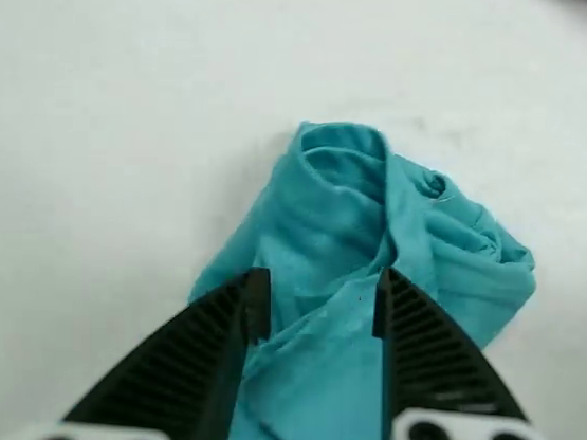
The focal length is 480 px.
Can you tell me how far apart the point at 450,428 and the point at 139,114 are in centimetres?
20.5

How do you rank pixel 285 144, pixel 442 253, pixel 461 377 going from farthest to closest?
1. pixel 285 144
2. pixel 442 253
3. pixel 461 377

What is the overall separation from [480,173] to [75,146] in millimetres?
195

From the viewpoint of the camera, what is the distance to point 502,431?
7.6cm

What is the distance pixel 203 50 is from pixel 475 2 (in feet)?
0.407

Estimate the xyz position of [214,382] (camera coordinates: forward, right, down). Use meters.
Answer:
(0.092, -0.015, 0.031)

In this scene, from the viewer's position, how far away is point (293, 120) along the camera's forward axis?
223 millimetres

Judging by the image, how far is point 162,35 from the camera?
0.229 meters

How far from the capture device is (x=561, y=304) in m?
0.213

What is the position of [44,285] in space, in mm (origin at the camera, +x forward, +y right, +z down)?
(248, -128, 34)

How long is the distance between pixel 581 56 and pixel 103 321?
25.4cm

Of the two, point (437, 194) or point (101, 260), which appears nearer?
point (437, 194)

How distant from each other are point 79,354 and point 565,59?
268 millimetres

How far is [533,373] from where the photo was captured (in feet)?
0.711

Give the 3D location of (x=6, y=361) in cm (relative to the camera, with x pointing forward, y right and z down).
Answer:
(25.5, -15.2, 7.5)

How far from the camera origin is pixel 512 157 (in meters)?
0.211

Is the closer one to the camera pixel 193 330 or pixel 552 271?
pixel 193 330

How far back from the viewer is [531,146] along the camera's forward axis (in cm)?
20.9

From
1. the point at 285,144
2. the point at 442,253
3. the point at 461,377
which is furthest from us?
the point at 285,144

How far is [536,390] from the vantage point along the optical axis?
0.712ft

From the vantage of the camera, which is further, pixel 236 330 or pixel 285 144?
pixel 285 144

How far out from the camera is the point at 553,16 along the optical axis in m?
0.204

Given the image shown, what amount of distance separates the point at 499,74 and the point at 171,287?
181 mm
